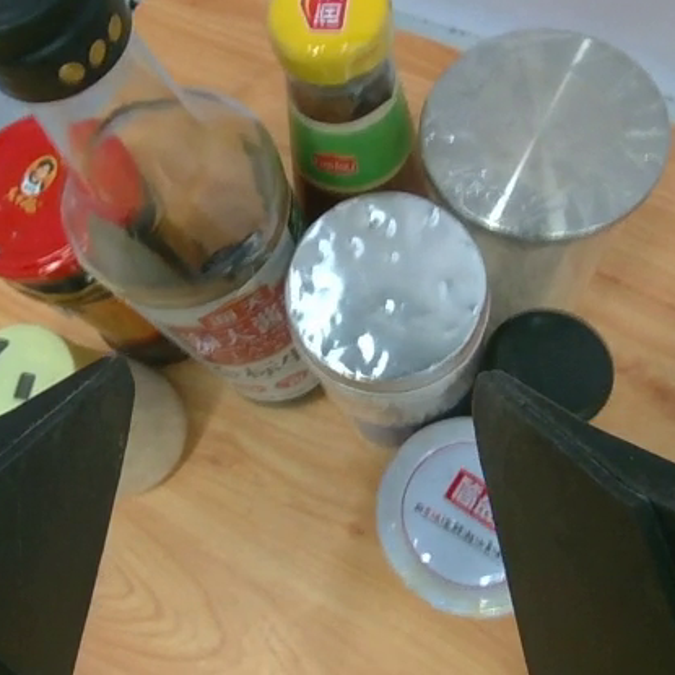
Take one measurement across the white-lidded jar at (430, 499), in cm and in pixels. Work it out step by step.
True span ≈ 5.6 cm
Endpoints: (416, 434), (455, 614)
Span in pixels = √((455 − 416)² + (614 − 434)²) = 184 px
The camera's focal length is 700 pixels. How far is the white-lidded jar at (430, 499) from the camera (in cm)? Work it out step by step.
Depth = focal length × true span / span in pixels = 700 × 5.6 / 184 = 21.3 cm
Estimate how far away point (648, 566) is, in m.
0.074
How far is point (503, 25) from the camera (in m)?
0.393
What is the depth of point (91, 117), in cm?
14.2
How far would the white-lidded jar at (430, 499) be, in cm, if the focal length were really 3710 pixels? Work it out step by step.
Depth = focal length × true span / span in pixels = 3710 × 5.6 / 184 = 112.9 cm
